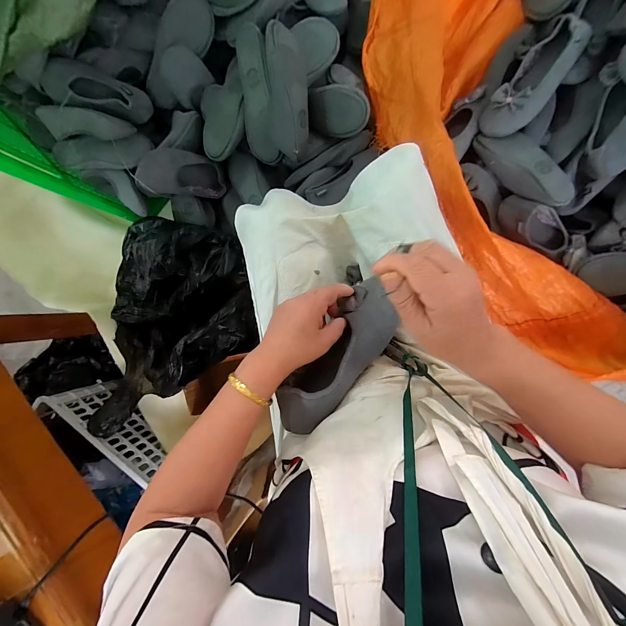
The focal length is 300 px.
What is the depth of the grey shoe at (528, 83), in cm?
60.5
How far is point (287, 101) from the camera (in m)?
0.600
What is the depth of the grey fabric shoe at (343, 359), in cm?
38.4
